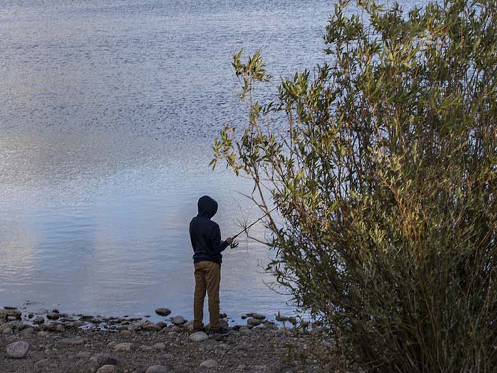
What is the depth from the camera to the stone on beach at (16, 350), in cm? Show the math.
Edges: (5, 349), (29, 349)
True size across the line of sight: about 26.4 cm
Apparent size = 29 - 5 = 24 px
Focal length: about 920 px
Depth = focal length * true size / apparent size = 920 * 26.4 / 24 = 1012.0 cm
